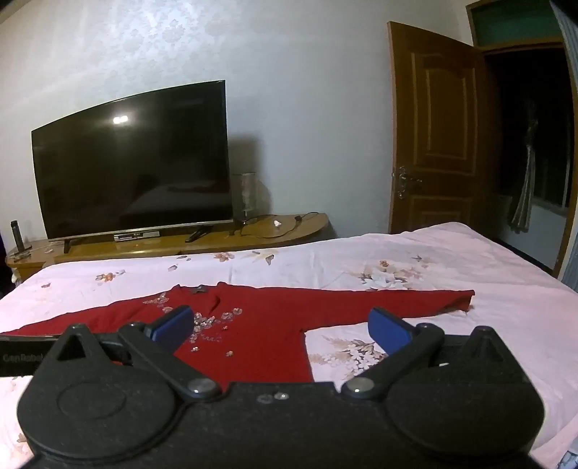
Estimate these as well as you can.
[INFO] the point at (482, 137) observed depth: 1.30 m
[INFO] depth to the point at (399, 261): 0.75 m
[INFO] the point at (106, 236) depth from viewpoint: 1.24 m
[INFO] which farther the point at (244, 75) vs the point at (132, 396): the point at (244, 75)
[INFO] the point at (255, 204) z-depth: 1.41 m
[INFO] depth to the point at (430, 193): 1.42 m
